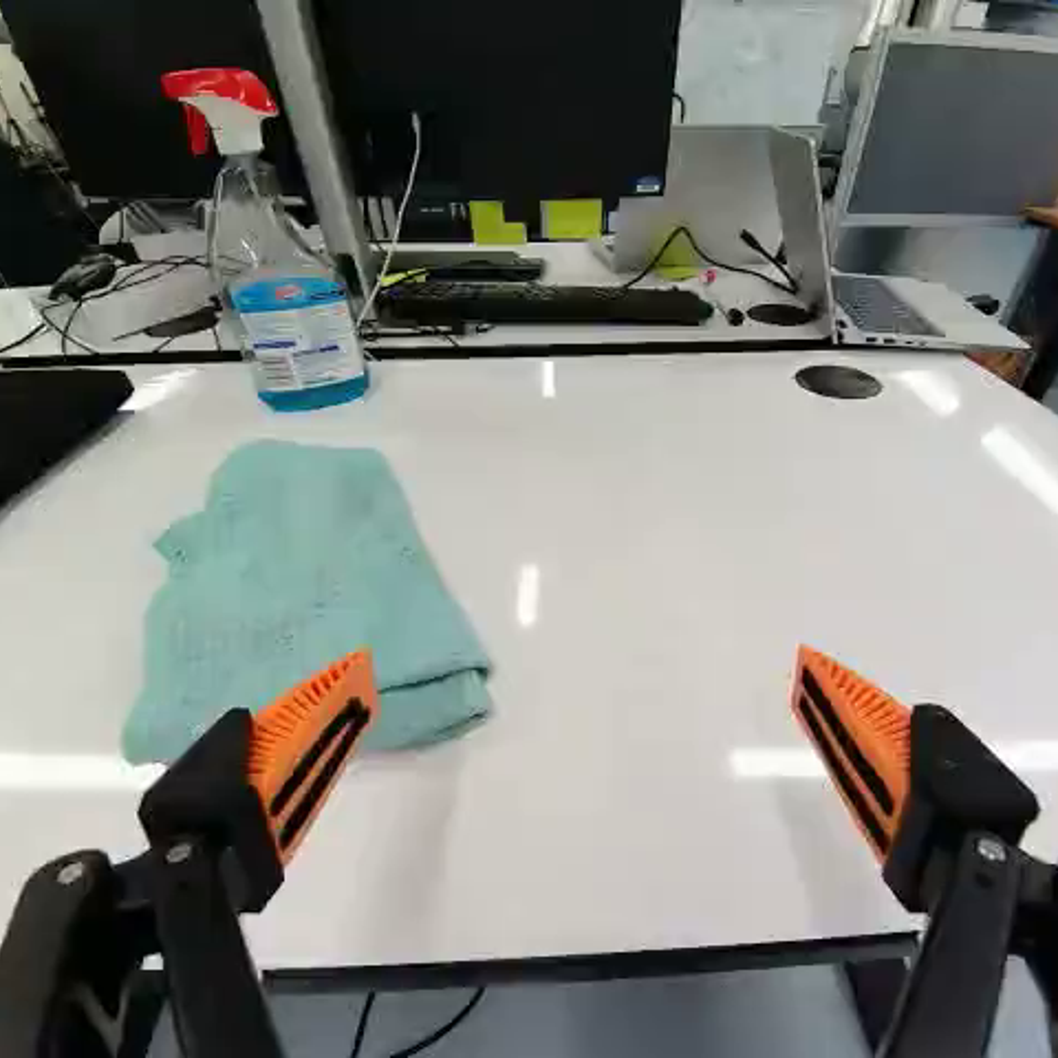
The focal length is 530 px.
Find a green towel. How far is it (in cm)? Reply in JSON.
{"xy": [294, 585], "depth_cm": 30.2}
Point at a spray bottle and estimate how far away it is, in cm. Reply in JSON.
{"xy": [283, 252], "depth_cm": 40.9}
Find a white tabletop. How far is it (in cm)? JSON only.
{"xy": [779, 552], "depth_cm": 35.8}
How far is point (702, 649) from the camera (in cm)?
28.7
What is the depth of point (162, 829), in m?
0.10
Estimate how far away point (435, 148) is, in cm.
54.5
